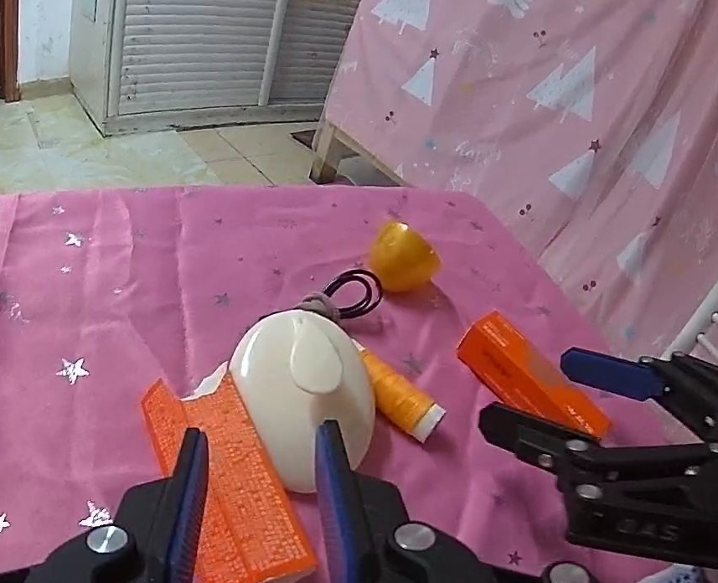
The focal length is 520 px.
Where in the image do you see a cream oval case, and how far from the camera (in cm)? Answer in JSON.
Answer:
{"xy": [307, 390], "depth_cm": 18.1}

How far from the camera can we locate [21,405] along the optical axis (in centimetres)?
16.9

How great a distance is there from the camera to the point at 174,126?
2041mm

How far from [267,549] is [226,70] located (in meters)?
2.209

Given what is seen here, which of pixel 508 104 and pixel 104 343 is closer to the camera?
pixel 104 343

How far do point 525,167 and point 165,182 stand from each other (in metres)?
1.199

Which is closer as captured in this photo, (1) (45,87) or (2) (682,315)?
(2) (682,315)

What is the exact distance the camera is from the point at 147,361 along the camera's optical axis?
0.687 ft

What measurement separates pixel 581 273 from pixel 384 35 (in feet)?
3.216

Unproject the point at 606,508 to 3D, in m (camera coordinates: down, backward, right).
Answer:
(0.064, -0.137, 0.080)

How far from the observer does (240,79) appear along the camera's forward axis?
6.905 feet

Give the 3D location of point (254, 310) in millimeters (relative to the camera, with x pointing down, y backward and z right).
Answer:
(9, -255, -52)

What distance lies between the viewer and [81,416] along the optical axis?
176 mm

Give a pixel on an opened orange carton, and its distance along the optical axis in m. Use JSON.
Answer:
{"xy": [247, 499], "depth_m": 0.155}

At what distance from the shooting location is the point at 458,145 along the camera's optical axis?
4.905ft

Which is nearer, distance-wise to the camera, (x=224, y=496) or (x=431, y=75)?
(x=224, y=496)

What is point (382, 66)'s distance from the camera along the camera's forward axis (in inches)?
63.36

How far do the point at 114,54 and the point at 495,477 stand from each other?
198.1cm

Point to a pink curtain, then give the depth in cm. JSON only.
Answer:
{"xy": [634, 80], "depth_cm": 113.3}

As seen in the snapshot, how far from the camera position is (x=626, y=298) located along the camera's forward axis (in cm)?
120.0
